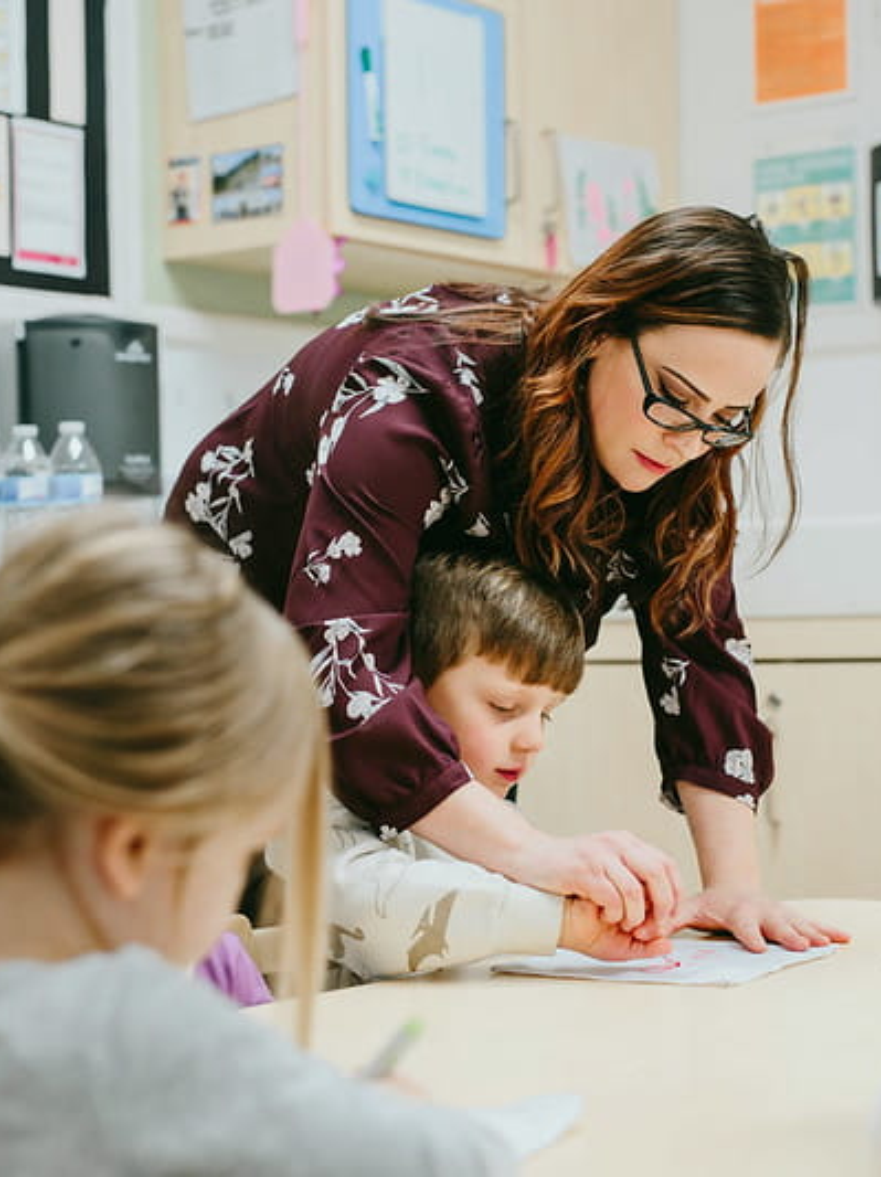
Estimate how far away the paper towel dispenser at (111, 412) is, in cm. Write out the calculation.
Edge pixels: (108, 317), (108, 493)
True size ~ 26.2 cm
Size in the image = 493 - 317 = 176 px
Focal length ~ 1870 px
Distance from the camera = focal length * true size / size in the image = 1870 * 26.2 / 176 = 278.4 cm
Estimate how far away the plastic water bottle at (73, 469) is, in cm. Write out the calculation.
Edge pixels: (73, 420), (76, 506)
True size ~ 12.6 cm
Size in the image = sqrt((76 - 73)**2 + (506 - 420)**2) = 86 px
Distance from the camera = focal length * true size / size in the image = 1870 * 12.6 / 86 = 274.0 cm
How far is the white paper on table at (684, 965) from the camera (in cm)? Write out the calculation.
Edge pixels: (491, 962), (814, 960)
True size ~ 22.2 cm
Size in the image = sqrt((814 - 491)**2 + (962 - 960)**2) = 323 px
Distance from the camera = focal length * true size / size in the image = 1870 * 22.2 / 323 = 128.5 cm
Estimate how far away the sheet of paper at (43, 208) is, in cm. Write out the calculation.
Edge pixels: (47, 121), (49, 275)
True size ~ 23.7 cm
Size in the image = sqrt((49 - 47)**2 + (275 - 121)**2) = 154 px
Distance from the camera = focal length * true size / size in the image = 1870 * 23.7 / 154 = 287.8 cm
